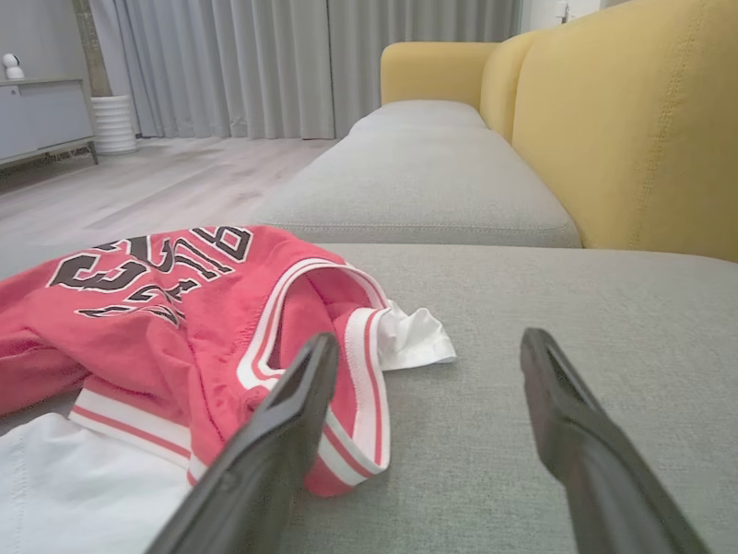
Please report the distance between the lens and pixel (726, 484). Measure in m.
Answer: 0.199 meters.
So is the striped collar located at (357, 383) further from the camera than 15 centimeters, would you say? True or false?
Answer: True.
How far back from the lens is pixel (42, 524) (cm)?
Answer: 21.4 centimeters.
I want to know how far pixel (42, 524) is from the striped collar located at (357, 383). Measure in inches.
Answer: 6.2 inches.
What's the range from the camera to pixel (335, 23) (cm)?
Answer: 361.5 centimeters.
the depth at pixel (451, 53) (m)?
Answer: 2.749 meters.
